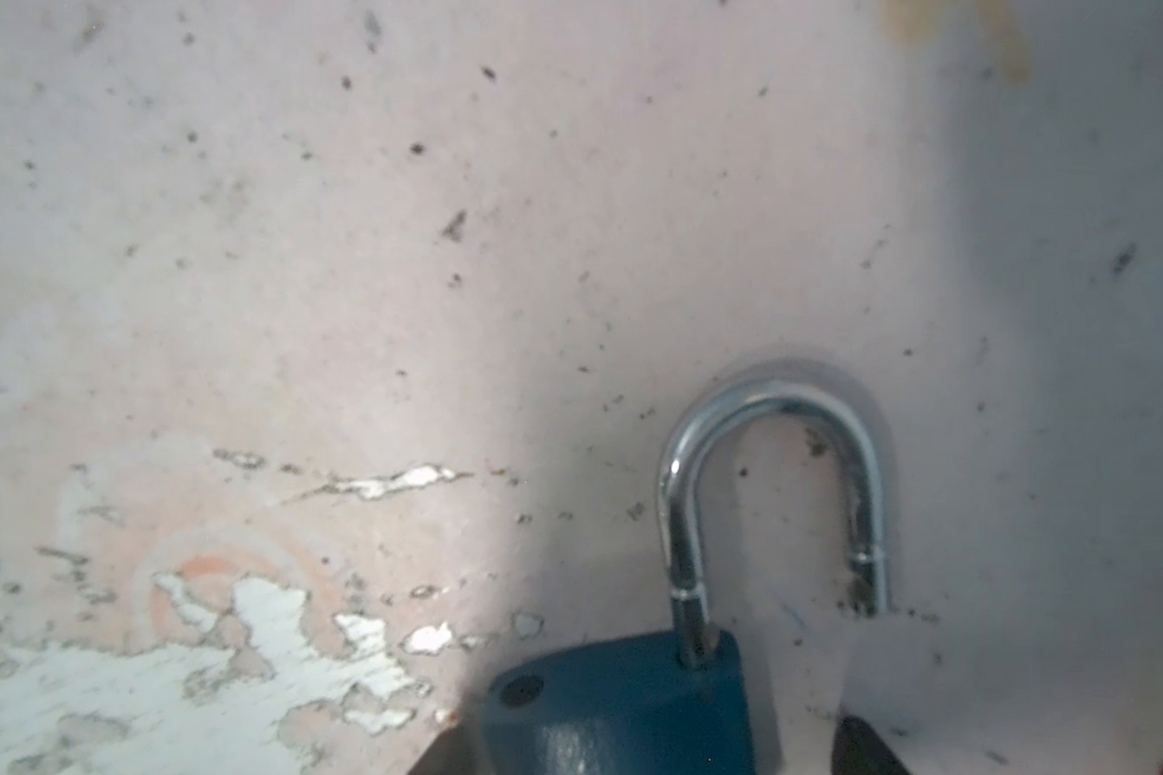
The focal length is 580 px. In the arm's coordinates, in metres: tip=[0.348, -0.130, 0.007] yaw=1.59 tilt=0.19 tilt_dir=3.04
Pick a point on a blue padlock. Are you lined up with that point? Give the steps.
Blue padlock: at (620, 746)
Where the gripper would land: (641, 749)
Error right in the image ≈ -0.003 m
Error up in the image ≈ 0.011 m
Image right, in the arm's axes = (cos(yaw), sin(yaw)) = (cos(1.59), sin(1.59)) = (-0.019, 1.000)
Image up, in the arm's axes = (-sin(yaw), cos(yaw)) = (-1.000, -0.019)
Move = error right × image right + error up × image up = -0.003 × (-0.019, 1.000) + 0.011 × (-1.000, -0.019) = (-0.011, -0.003) m
Goal = tip + move = (0.348, -0.130) + (-0.011, -0.003) = (0.337, -0.133) m
Length of the move = √((-0.011)² + (-0.003)²) = 0.011 m
Lined up (within 0.02 m)? 0.011 < 0.02, so yes
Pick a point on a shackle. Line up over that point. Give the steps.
Shackle: at (747, 400)
Where the gripper would land: (641, 749)
Error right in the image ≈ 0.015 m
Error up in the image ≈ 0.054 m
Image right, in the arm's axes = (cos(yaw), sin(yaw)) = (cos(1.59), sin(1.59)) = (-0.019, 1.000)
Image up, in the arm's axes = (-sin(yaw), cos(yaw)) = (-1.000, -0.019)
Move = error right × image right + error up × image up = 0.015 × (-0.019, 1.000) + 0.054 × (-1.000, -0.019) = (-0.054, 0.014) m
Goal = tip + move = (0.348, -0.130) + (-0.054, 0.014) = (0.294, -0.116) m
Length of the move = √((-0.054)² + 0.014²) = 0.056 m
Already lined up (within 0.02 m)? 0.056 ≥ 0.02, so no
